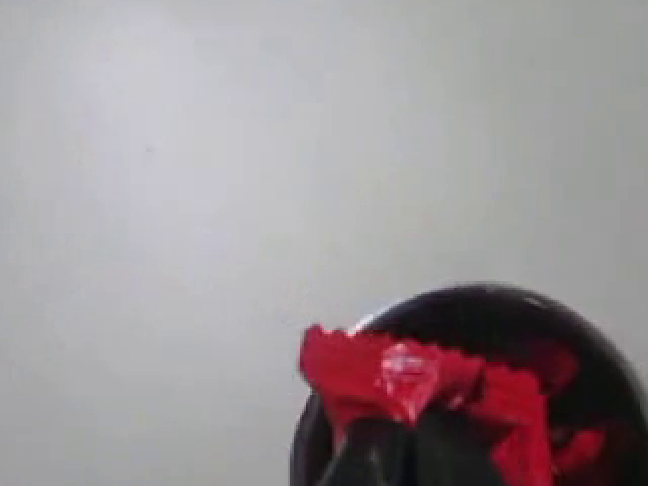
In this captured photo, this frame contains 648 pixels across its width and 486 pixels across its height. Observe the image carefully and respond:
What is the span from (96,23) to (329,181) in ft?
0.34

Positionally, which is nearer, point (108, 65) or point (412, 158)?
point (412, 158)

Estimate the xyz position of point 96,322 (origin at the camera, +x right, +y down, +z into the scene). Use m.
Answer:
(-0.066, 0.023, 0.299)

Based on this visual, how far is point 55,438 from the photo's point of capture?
0.957ft

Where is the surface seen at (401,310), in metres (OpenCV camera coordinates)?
(0.015, 0.013, 0.188)

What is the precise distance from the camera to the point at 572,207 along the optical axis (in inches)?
10.23

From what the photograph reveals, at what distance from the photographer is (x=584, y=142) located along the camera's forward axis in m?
0.26

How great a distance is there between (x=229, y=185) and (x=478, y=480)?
20.9cm

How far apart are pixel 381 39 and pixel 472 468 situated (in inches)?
8.33

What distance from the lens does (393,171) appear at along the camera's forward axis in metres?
0.28

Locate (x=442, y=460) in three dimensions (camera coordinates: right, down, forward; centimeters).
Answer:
(1.2, 2.2, 10.2)

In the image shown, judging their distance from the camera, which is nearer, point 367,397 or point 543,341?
point 367,397

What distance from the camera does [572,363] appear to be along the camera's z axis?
186 mm

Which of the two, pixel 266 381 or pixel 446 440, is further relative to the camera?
pixel 266 381

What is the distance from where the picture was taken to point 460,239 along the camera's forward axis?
0.27 metres

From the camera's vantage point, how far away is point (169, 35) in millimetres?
322

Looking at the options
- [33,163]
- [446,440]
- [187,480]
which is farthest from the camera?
[33,163]

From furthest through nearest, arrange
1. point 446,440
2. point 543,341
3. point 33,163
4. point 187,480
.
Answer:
point 33,163 > point 187,480 > point 543,341 > point 446,440

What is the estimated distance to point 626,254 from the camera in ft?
0.82

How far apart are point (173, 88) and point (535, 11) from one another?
0.374 ft

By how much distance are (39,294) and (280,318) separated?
3.07 inches

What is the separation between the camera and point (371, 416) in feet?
0.38

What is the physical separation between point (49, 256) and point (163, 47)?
7.3cm
